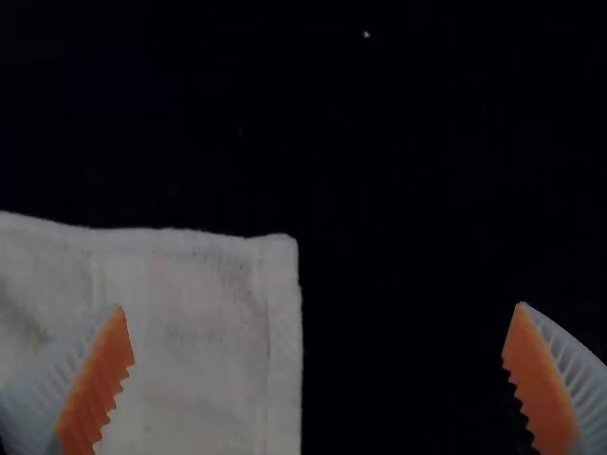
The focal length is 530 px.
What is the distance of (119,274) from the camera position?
19.9 centimetres

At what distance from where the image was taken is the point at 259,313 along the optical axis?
192mm

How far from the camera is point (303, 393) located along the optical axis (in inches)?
7.46

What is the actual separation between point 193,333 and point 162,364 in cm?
1.8

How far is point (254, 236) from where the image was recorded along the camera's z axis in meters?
0.199

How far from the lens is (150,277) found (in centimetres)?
19.8

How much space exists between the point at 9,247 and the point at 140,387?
9.0 cm

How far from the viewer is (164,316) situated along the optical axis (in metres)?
0.195

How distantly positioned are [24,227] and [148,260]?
67 millimetres

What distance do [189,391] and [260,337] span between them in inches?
1.41

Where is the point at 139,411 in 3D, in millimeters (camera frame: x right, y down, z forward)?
(-69, 70, 190)

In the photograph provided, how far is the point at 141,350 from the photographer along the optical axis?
194 millimetres

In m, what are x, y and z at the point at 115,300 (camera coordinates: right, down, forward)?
(-0.079, 0.026, 0.198)

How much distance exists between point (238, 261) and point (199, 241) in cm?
1.7

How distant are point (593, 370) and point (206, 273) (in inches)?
5.66

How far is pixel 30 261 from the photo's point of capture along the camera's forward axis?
20.2 cm

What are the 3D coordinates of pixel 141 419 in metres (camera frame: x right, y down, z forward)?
(-0.068, 0.073, 0.190)

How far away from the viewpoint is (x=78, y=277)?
0.200 metres
